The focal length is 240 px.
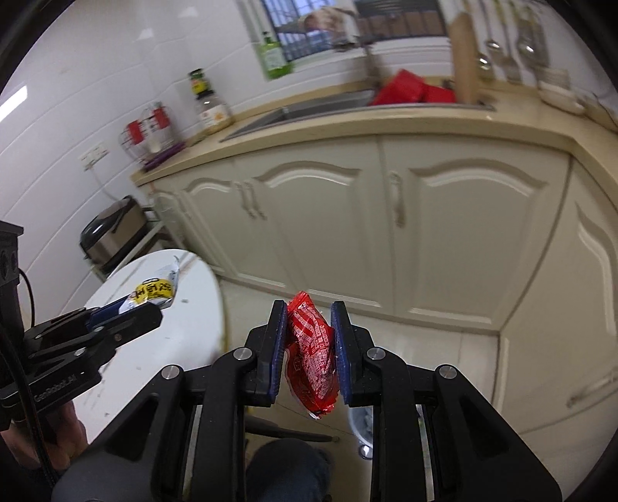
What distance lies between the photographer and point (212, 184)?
77.2cm

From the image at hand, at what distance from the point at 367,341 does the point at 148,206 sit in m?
1.212

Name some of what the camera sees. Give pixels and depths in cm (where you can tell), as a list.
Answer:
- red snack wrapper (313,359): 10.3 cm
- yellow-labelled packet (153,290)

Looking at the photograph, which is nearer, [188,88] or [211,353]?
[211,353]

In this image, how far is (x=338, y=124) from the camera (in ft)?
1.438

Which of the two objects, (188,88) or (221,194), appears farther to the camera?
(188,88)

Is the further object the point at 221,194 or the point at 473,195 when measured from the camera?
the point at 221,194

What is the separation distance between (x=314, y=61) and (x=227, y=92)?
52.6 cm

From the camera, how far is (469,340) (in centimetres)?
74.6

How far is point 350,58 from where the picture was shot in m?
0.755

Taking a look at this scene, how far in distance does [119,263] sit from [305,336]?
1109 millimetres

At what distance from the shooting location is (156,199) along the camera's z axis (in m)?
1.036

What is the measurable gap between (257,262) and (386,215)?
63.5 cm

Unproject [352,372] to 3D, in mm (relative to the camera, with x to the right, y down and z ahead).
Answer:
(16, 43, 74)

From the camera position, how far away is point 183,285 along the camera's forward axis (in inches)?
13.30

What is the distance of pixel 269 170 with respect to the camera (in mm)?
617

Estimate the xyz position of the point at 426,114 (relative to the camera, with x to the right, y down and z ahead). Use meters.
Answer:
(0.225, -0.252, 0.355)

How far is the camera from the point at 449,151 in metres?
0.377
